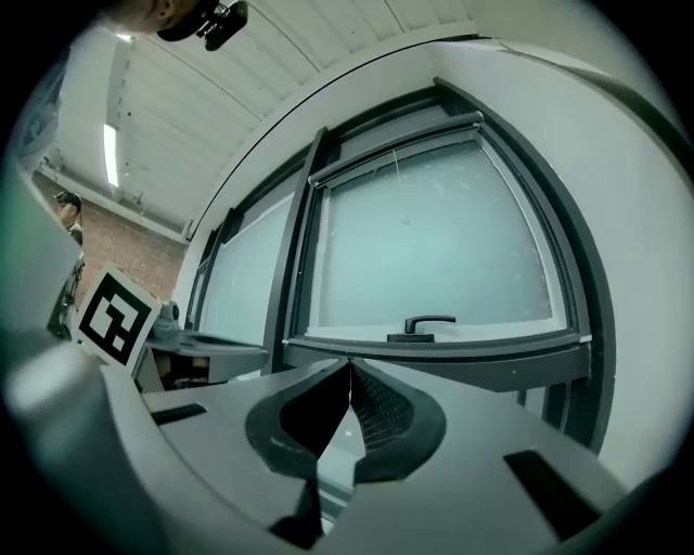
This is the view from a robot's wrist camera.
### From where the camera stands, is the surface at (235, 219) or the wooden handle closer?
The camera can't see the wooden handle from here.

